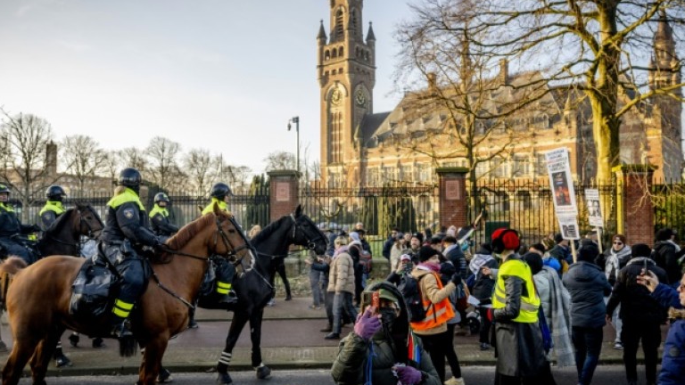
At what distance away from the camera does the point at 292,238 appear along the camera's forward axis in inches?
361

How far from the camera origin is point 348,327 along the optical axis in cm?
1192

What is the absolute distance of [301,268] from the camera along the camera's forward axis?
58.2ft

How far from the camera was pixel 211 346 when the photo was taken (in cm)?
955

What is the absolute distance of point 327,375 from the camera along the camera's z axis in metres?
7.86

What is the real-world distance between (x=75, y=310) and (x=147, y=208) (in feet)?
42.5

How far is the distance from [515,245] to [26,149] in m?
27.7

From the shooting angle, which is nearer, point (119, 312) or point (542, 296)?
point (119, 312)

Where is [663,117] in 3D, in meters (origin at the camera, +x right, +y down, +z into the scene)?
(10.78, -2.53, 18.33)

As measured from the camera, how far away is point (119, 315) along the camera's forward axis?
18.4 feet

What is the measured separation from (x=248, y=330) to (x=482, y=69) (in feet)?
42.3

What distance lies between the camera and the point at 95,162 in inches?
2215

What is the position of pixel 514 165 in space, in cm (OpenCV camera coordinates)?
(1759, -277, 5569)

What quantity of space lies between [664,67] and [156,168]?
5504cm

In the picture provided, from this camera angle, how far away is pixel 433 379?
334 cm

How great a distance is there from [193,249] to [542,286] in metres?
4.25

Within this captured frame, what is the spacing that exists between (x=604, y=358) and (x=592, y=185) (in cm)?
1015

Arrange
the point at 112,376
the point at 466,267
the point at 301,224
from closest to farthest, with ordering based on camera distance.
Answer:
1. the point at 112,376
2. the point at 301,224
3. the point at 466,267

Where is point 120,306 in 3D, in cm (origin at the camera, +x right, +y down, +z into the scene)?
(-231, 119, 560)

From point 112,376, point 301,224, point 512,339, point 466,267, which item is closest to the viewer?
point 512,339

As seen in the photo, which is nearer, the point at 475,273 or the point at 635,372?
the point at 635,372

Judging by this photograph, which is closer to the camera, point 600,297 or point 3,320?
point 600,297

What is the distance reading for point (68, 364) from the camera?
8154 mm
